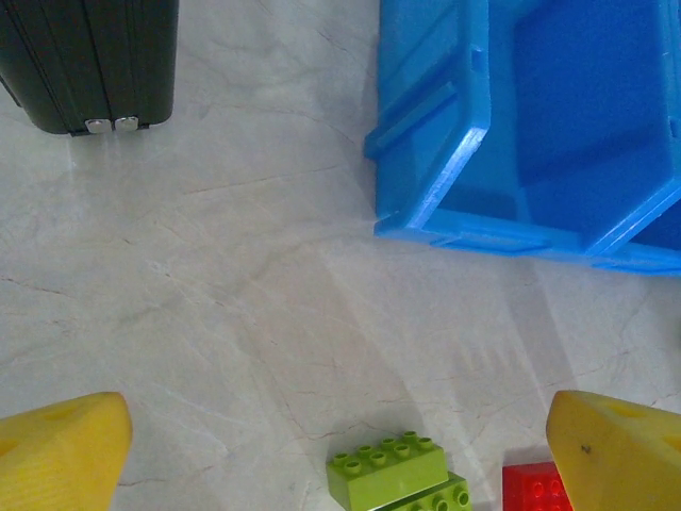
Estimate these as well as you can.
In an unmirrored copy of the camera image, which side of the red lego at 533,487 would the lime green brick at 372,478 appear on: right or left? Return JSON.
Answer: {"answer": "left"}
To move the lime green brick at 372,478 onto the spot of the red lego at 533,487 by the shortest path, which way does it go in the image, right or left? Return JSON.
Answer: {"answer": "right"}
